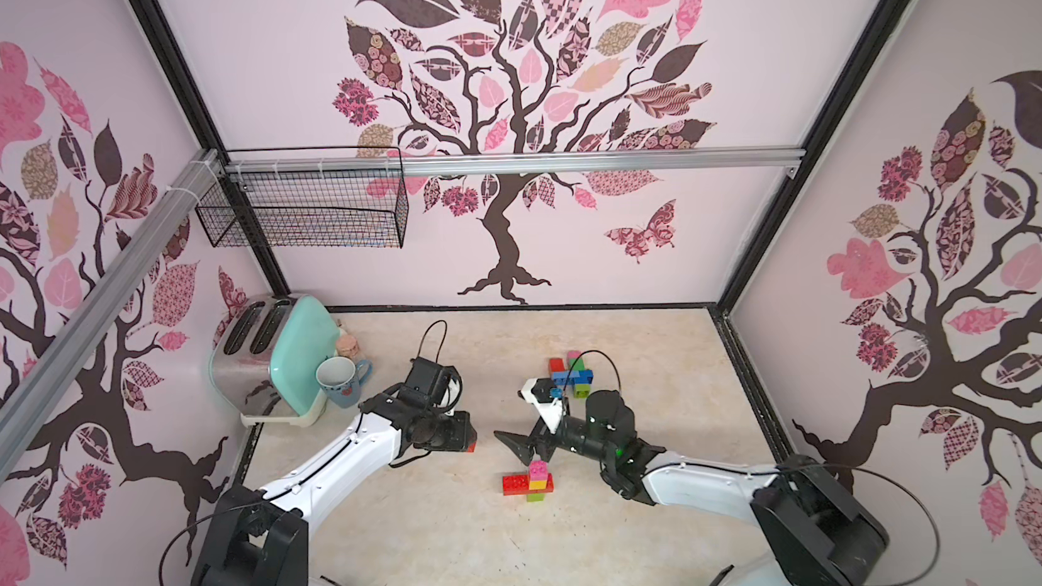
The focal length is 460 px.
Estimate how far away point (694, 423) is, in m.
1.008
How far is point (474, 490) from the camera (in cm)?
92.2
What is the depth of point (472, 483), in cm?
92.6
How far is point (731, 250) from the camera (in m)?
1.182
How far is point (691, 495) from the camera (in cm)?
59.0
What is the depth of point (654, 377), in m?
1.091
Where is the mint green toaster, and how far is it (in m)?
(290, 336), 0.927 m
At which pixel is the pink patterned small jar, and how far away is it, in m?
(347, 345), 1.015 m
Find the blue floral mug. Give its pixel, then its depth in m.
(339, 375), 1.005 m
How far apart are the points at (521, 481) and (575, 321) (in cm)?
49.8
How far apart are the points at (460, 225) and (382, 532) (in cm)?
69.6
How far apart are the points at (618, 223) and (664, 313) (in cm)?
28.8
